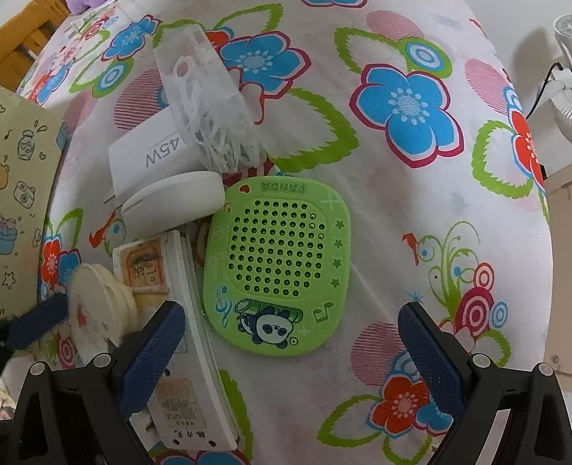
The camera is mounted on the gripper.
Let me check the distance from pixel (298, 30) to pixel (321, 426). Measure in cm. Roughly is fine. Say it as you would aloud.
Twenty-eight centimetres
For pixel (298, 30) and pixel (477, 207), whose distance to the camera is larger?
Pixel (298, 30)
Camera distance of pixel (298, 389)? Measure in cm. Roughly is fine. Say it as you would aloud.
Twelve centimetres
